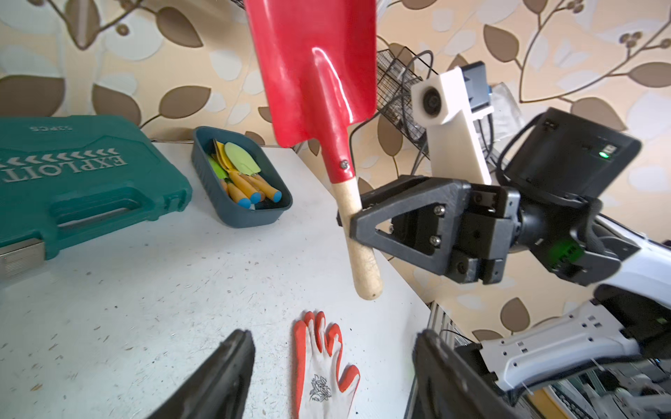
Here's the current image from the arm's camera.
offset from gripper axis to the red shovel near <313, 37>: left 1 centimetre, then up 11 centimetres
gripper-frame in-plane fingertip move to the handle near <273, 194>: left 13 centimetres, then down 11 centimetres
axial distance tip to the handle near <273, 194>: 40 centimetres
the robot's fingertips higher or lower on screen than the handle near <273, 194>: lower
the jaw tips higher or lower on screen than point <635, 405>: higher
